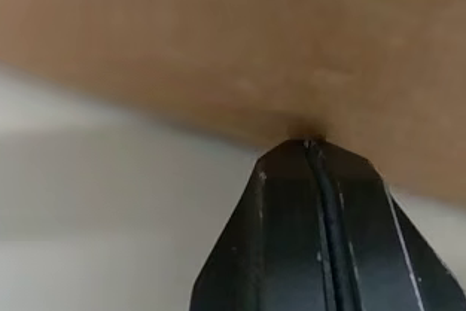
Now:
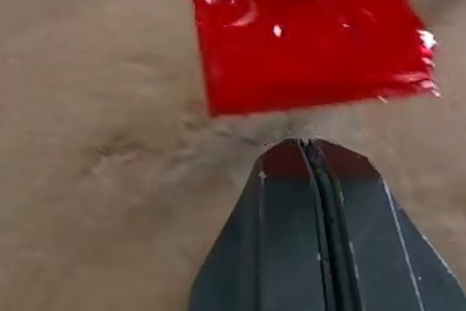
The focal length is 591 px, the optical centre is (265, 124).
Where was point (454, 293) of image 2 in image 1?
on the gripper
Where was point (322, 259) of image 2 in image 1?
on the gripper
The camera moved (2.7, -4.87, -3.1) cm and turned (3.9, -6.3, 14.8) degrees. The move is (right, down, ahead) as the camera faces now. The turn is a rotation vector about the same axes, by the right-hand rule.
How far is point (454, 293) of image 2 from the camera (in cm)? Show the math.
Same point in image 1: it moves with the camera, so can't triangulate
Depth ≈ 6.4 cm
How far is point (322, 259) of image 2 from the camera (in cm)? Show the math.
Same point in image 1: it moves with the camera, so can't triangulate
Depth ≈ 6.3 cm
